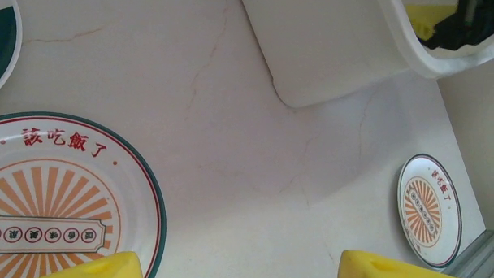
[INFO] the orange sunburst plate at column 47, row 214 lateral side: left
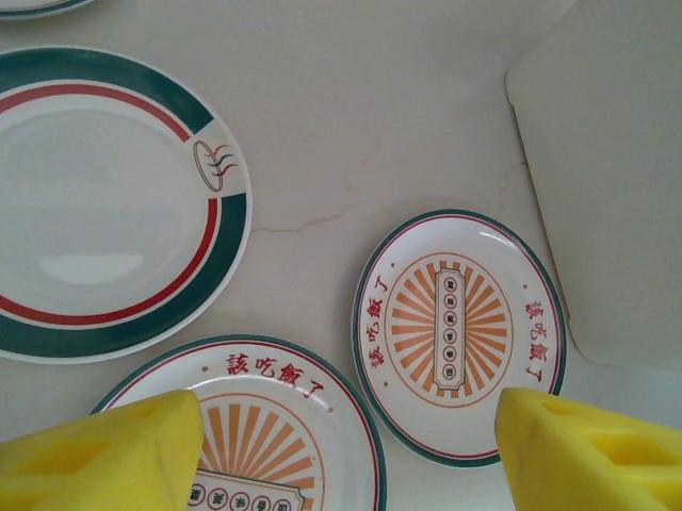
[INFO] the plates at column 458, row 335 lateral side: right
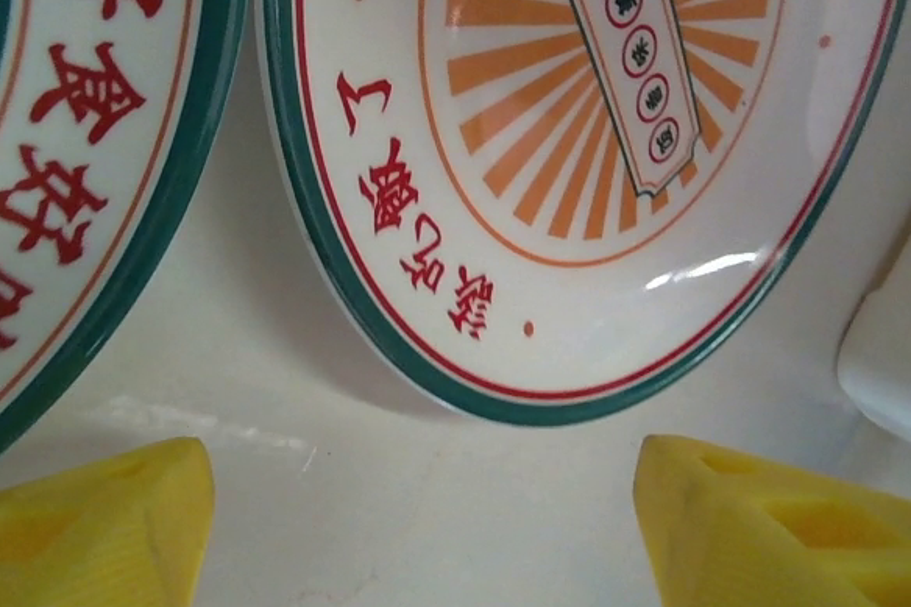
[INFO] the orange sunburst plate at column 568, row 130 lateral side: right
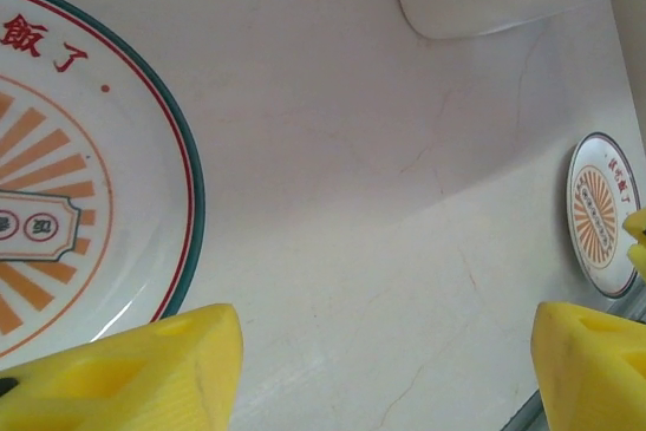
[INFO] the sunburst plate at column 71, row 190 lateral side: left
